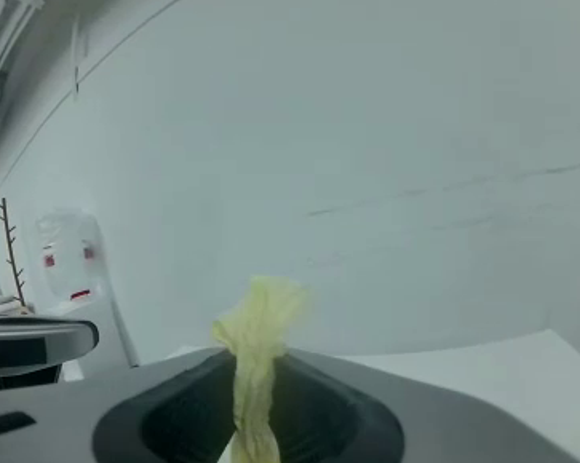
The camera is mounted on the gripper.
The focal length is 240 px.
**Question:** For the spot at (x=392, y=96) and the spot at (x=264, y=267), which is farther from the camera? Answer in a sentence.
**Answer:** Of the spot at (x=392, y=96) and the spot at (x=264, y=267), the one farther from the camera is the spot at (x=264, y=267).

**Question:** For the spot at (x=269, y=230) and the spot at (x=440, y=240), which is farther from the camera? Answer in a sentence.
**Answer:** Of the spot at (x=269, y=230) and the spot at (x=440, y=240), the one farther from the camera is the spot at (x=269, y=230).

**Question:** If I'm looking through this camera, how far away is the spot at (x=53, y=313)? Answer in a sentence.
**Answer:** The range from the camera to the spot at (x=53, y=313) is 79.1 cm.

